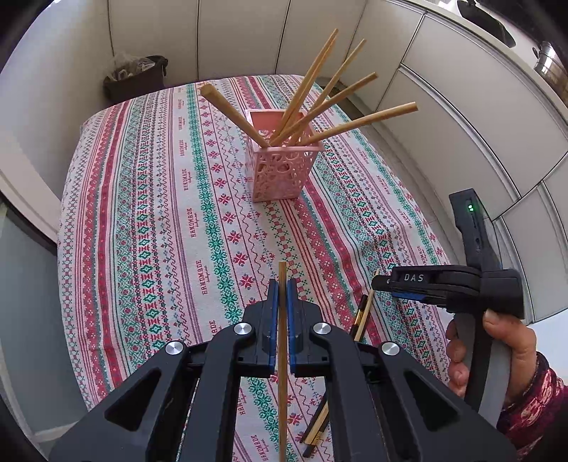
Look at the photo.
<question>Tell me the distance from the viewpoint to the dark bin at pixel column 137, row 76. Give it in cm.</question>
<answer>48</answer>
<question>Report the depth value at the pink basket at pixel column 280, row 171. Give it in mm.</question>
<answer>241</answer>
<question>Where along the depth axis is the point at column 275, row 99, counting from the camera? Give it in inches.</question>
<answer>16</answer>
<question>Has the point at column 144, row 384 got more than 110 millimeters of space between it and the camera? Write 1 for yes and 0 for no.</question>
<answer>0</answer>
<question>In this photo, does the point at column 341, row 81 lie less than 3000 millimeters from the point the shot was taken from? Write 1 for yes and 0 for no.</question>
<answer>1</answer>
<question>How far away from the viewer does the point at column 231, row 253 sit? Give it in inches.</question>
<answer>10</answer>
